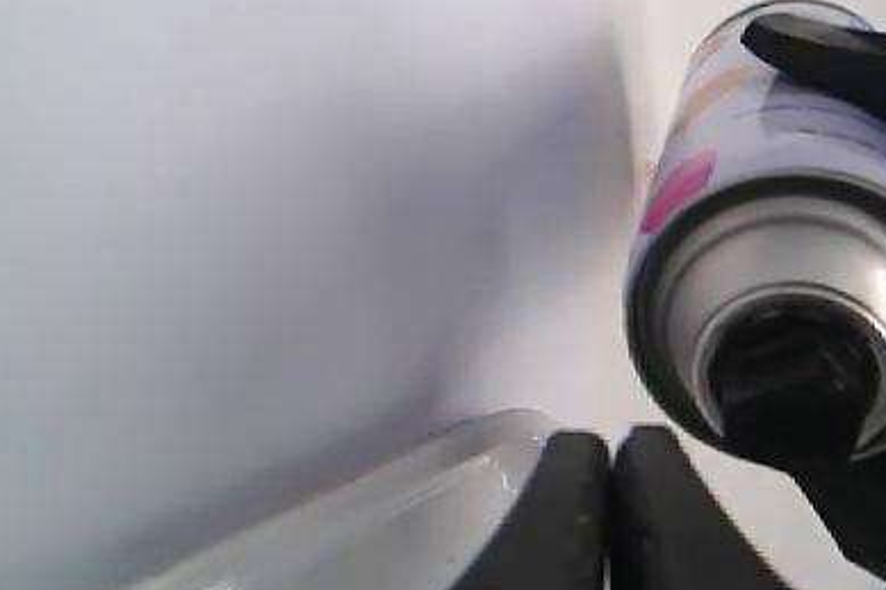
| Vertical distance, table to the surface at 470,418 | 0.000 m |
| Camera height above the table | 0.182 m |
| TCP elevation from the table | 0.121 m |
